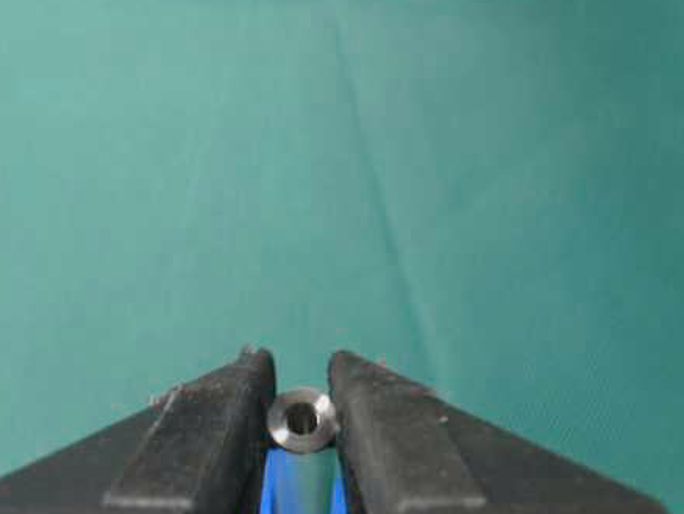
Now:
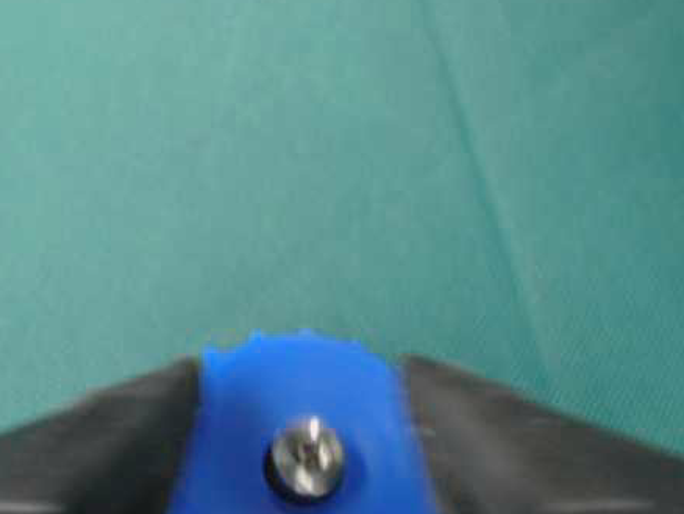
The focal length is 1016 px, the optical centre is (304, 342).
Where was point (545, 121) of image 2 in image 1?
[462, 239]
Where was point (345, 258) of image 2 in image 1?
[288, 359]
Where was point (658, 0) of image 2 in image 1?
[562, 132]
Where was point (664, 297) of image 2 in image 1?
[557, 395]
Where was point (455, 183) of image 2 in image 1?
[383, 293]
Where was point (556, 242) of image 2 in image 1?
[468, 346]
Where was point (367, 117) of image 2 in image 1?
[310, 235]
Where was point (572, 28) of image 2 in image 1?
[488, 156]
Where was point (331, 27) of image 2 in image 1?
[281, 153]
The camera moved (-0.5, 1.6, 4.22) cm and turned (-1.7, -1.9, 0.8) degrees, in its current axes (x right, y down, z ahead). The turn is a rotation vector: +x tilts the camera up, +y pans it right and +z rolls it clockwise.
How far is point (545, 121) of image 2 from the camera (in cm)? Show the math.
Match in image 1: (462, 239)
Lens distortion: small
Corrected for the turn = (462, 239) rotated by (1.7, 1.9, -0.8) degrees = (496, 205)
Disparity in y = 205 - 121 = 84 px
Pixels from centre = 205 - 342 = -137 px
Depth = (focal length * move down - pixels from centre * move ahead) / disparity = (1016 * 1.6 - (-137) * 4.22) / 84 = (1625.6 - (-578.14)) / 84 = 2203.74 / 84 = 26.2 cm
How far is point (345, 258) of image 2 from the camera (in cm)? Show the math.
Match in image 1: (288, 359)
Lens distortion: small
Corrected for the turn = (288, 359) rotated by (1.7, 1.9, -0.8) degrees = (322, 329)
Disparity in y = 329 - 258 = 71 px
Pixels from centre = 329 - 342 = -13 px
Depth = (focal length * move down - pixels from centre * move ahead) / disparity = (1016 * 1.6 - (-13) * 4.22) / 71 = (1625.6 - (-54.86)) / 71 = 1680.46 / 71 = 23.7 cm
